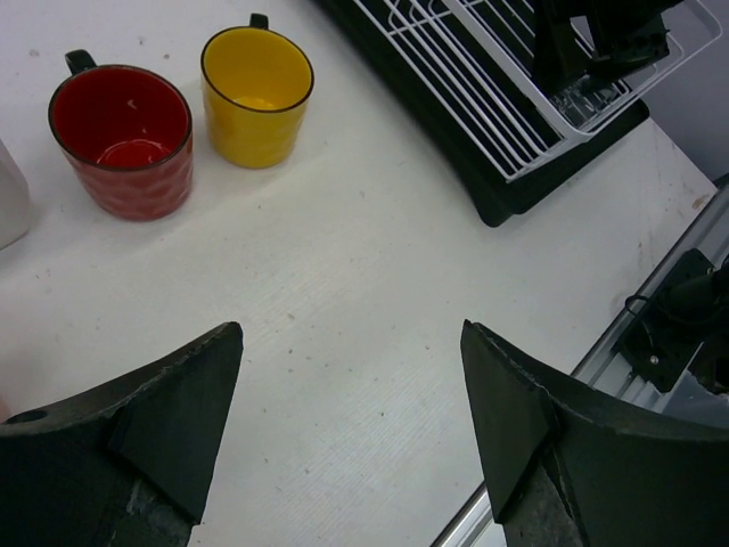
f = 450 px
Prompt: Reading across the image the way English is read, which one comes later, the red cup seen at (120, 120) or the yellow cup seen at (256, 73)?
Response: the yellow cup

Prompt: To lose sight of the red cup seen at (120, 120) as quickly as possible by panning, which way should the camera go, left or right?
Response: right

